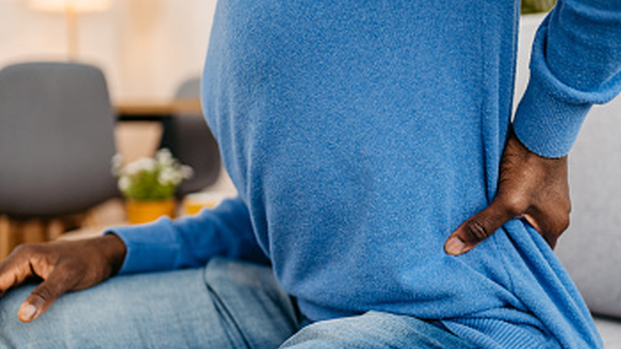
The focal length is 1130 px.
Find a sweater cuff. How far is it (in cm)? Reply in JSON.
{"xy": [547, 121], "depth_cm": 125.8}
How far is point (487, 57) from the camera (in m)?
1.256
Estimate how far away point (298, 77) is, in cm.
126.8
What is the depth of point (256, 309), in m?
1.526
